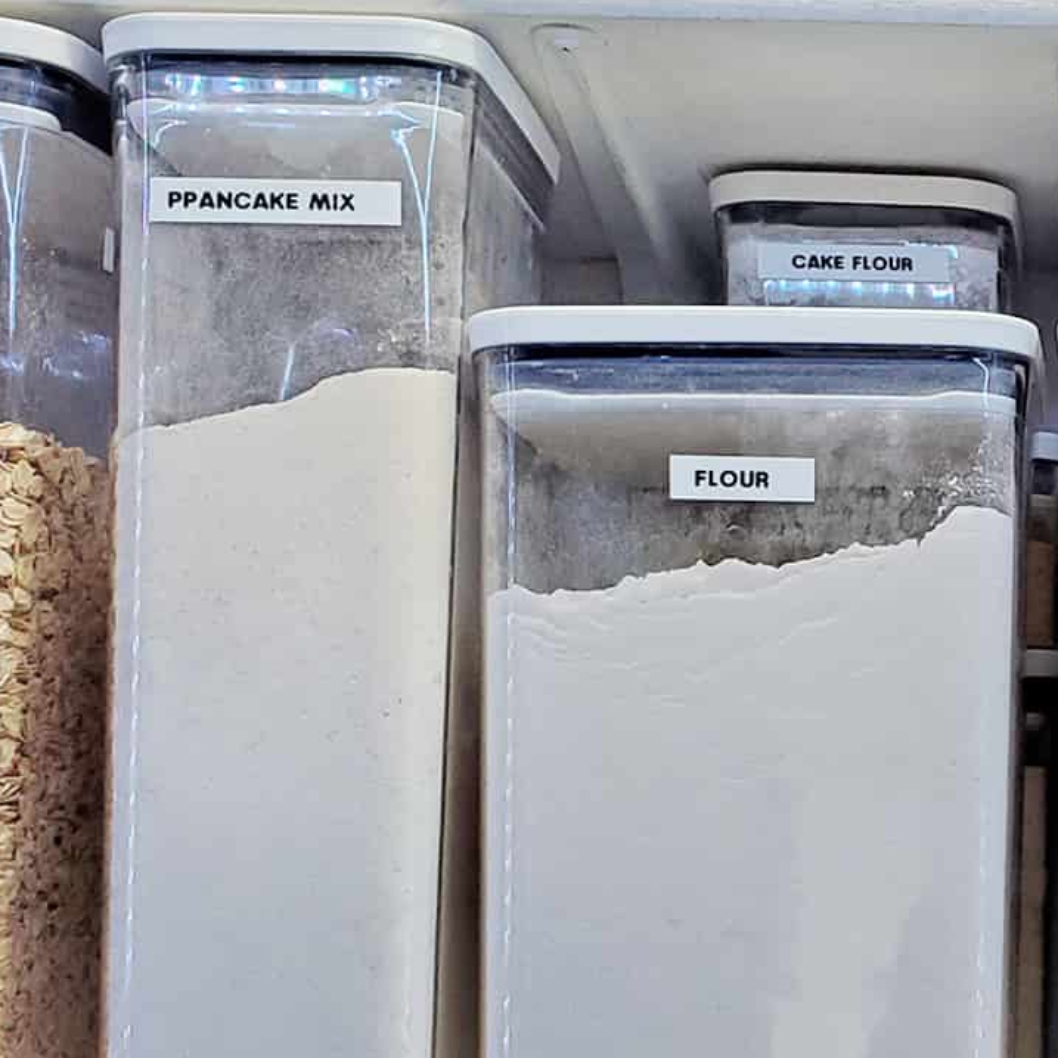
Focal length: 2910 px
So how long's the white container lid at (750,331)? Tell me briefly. I'd say 16.1 centimetres.
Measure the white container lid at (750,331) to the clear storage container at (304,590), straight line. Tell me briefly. About 14.4 centimetres.
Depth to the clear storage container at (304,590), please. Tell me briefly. About 80.1 centimetres.
